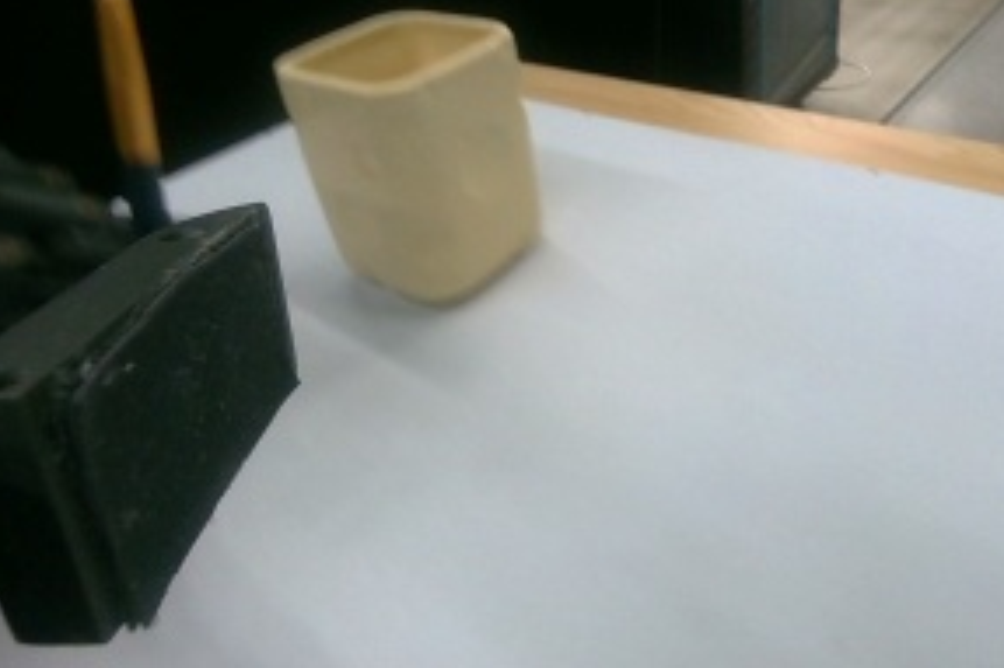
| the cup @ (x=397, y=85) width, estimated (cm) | 10.0 |
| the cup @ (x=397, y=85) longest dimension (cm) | 14.1 |
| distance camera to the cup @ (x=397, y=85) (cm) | 29.2 |
